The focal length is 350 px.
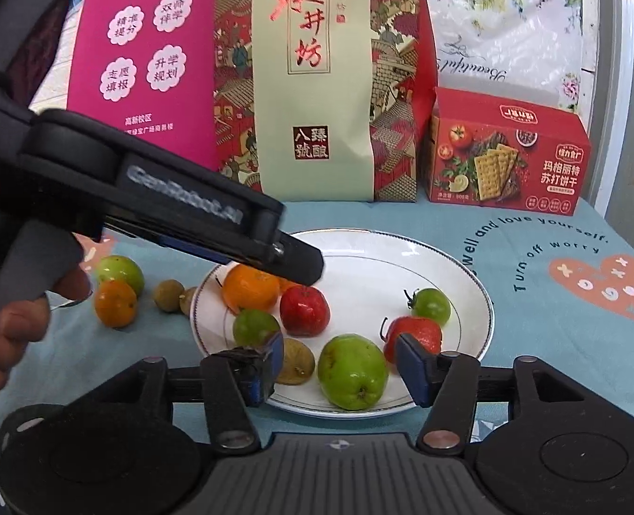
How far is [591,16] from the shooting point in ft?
1.179

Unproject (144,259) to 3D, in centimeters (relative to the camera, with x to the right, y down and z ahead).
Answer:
(-16.7, 0.2, 31.1)

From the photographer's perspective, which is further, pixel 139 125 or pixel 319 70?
pixel 139 125

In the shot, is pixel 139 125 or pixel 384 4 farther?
pixel 139 125

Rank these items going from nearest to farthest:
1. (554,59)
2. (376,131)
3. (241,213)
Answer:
(241,213) < (376,131) < (554,59)

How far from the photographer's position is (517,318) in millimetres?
236

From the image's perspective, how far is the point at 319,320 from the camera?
0.216 metres

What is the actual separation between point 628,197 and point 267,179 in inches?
27.91

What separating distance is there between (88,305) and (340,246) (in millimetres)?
231

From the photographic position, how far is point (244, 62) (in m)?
0.353

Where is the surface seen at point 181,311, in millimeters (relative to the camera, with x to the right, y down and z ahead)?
(-102, 41, 248)

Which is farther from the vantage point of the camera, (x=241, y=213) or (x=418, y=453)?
(x=241, y=213)

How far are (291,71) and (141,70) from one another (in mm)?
250

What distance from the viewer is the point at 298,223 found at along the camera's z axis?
381 millimetres

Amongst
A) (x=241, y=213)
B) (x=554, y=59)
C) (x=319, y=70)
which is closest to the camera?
(x=241, y=213)

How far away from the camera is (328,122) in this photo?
370 mm

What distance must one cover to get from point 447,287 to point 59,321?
0.315m

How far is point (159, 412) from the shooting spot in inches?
2.57

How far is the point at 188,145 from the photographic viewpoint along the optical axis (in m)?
0.434

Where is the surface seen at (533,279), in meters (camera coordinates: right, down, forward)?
(0.198, 0.021, 0.279)

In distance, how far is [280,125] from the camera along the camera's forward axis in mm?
380

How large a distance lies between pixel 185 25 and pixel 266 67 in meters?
0.180

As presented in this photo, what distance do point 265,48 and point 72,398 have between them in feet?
1.230
